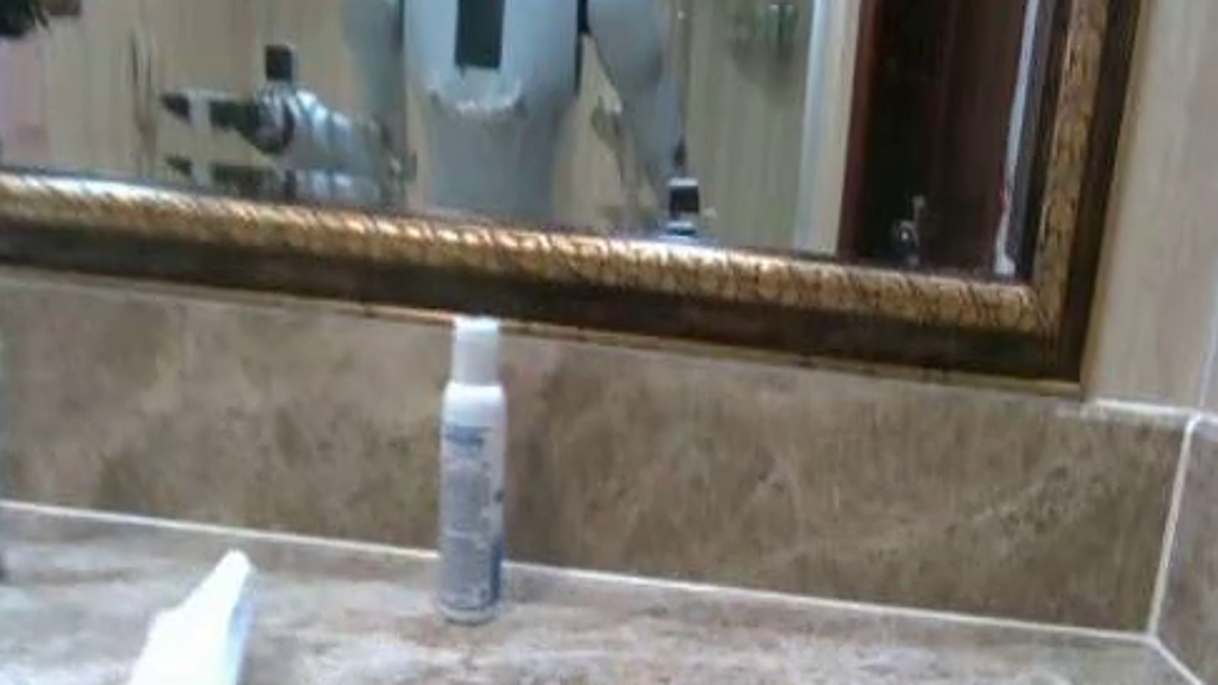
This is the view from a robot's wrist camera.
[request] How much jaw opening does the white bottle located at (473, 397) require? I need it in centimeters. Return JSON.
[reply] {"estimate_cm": 3.7}
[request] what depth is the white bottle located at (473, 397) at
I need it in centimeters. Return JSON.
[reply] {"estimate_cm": 48.7}
